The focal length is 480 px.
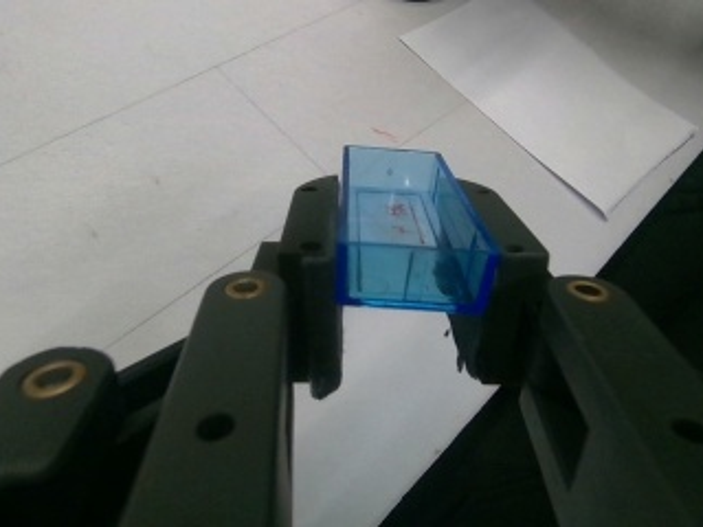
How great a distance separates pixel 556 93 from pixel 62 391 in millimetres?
288

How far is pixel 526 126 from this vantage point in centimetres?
25.6

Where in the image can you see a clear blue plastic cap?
[409, 236]

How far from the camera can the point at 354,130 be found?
0.235 meters

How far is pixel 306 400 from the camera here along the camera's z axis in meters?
0.173

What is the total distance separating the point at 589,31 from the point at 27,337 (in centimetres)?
35.0

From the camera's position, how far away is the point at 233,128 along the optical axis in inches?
8.78

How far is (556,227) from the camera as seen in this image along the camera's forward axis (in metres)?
0.229

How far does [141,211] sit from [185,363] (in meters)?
0.150

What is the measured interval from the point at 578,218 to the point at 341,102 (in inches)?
5.20

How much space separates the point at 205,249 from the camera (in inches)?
7.58

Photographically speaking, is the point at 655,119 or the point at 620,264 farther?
the point at 655,119

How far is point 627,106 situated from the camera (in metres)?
0.278

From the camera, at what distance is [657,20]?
1.066ft

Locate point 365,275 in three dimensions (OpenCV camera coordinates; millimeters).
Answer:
(3, 2, 90)

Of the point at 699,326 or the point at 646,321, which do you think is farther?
the point at 699,326

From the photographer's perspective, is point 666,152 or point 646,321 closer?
point 646,321

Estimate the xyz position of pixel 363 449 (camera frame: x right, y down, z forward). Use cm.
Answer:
(0.4, 6.6, 16.8)
